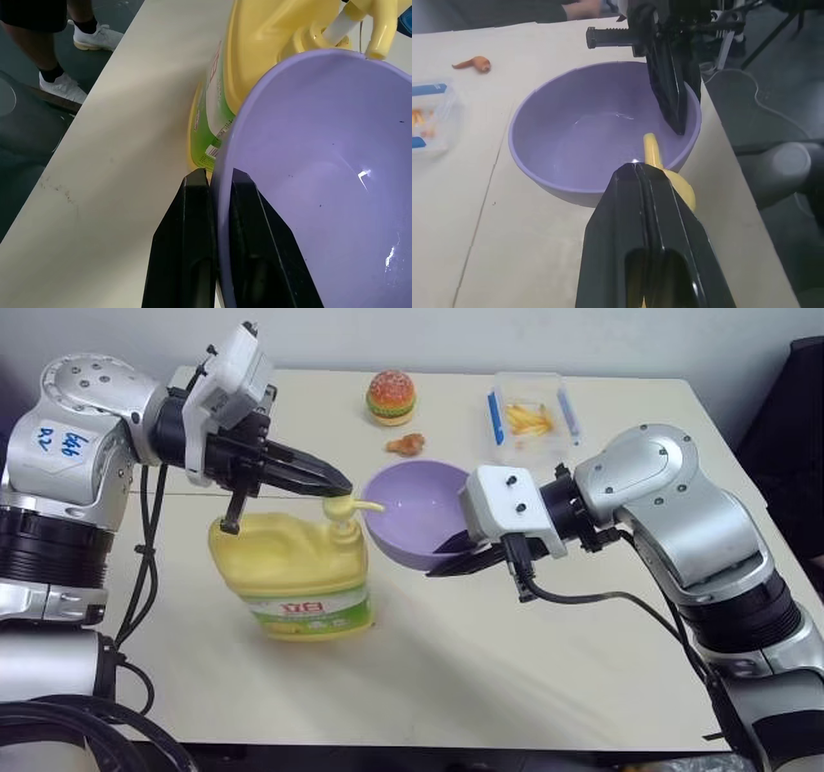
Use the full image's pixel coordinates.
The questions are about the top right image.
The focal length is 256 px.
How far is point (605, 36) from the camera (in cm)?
22.1
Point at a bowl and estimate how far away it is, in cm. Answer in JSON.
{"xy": [598, 118], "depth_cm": 24.0}
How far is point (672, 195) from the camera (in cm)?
6.8
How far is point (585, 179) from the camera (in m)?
0.200
